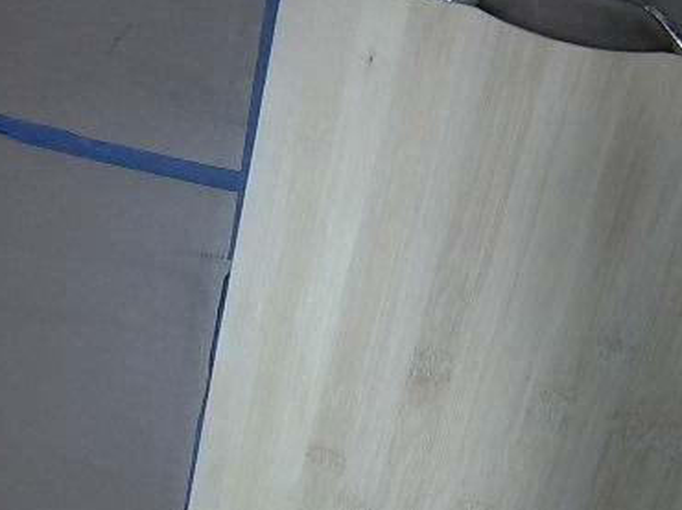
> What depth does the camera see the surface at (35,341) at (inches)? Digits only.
17.4
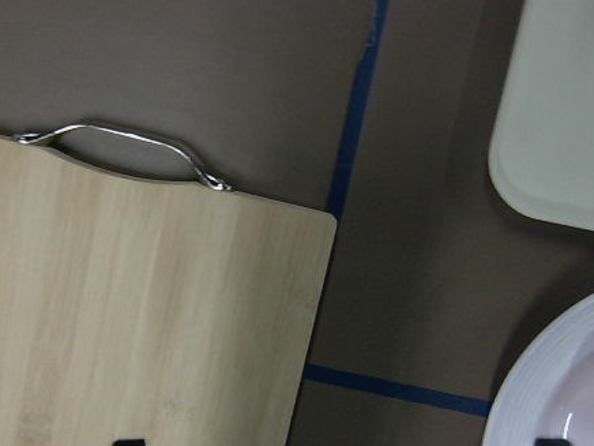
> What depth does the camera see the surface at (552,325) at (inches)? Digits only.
13.1
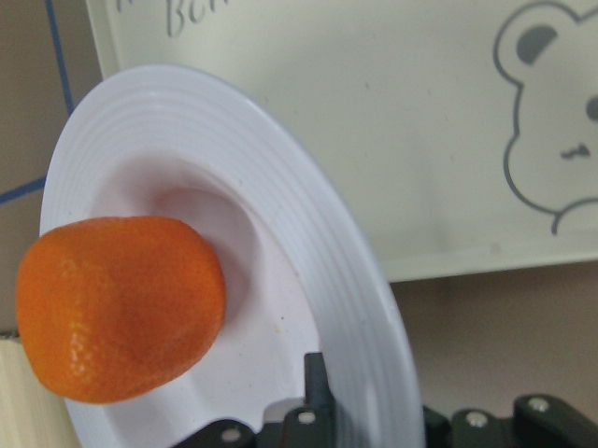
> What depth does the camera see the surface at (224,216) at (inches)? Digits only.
6.5
